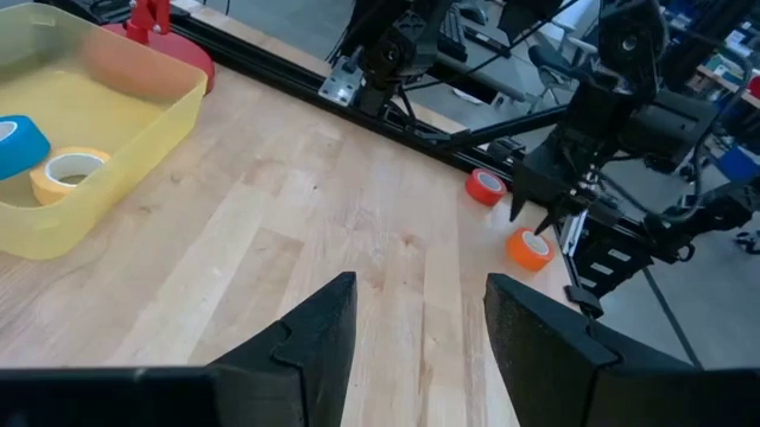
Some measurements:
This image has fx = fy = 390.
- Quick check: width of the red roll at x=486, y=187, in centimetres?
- About 6.3 centimetres.
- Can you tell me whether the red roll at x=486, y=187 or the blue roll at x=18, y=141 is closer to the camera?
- The blue roll.
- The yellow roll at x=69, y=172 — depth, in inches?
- About 13.2 inches.
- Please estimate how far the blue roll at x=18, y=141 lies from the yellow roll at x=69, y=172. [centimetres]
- About 4.2 centimetres.
